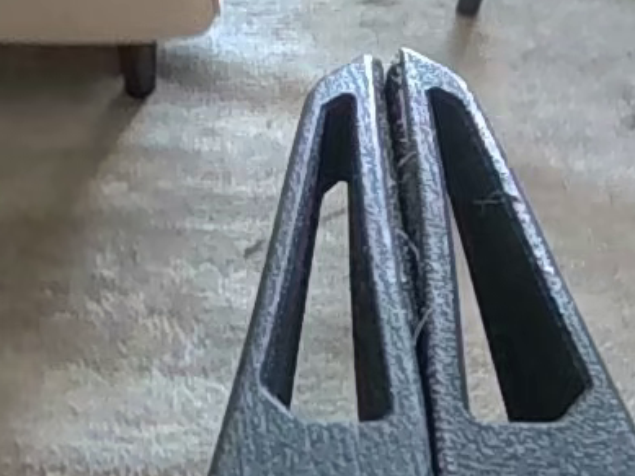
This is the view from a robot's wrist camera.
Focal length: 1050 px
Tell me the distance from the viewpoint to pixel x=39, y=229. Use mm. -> 1043 millimetres.
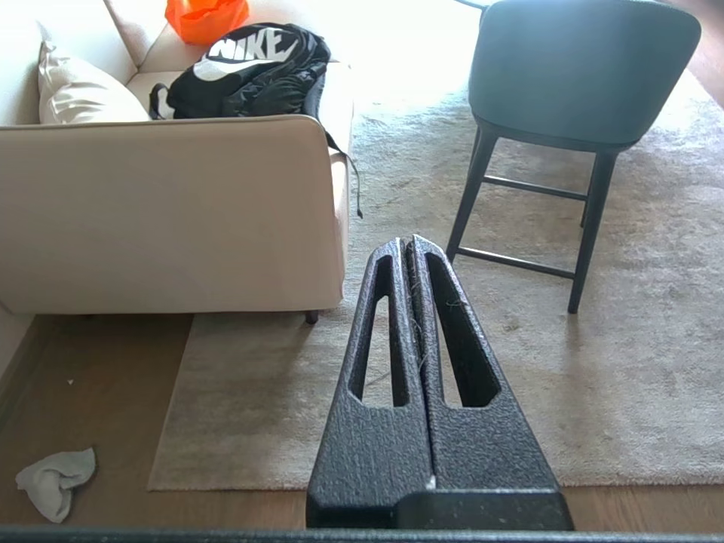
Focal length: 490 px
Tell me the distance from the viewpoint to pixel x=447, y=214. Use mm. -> 1601 millimetres.
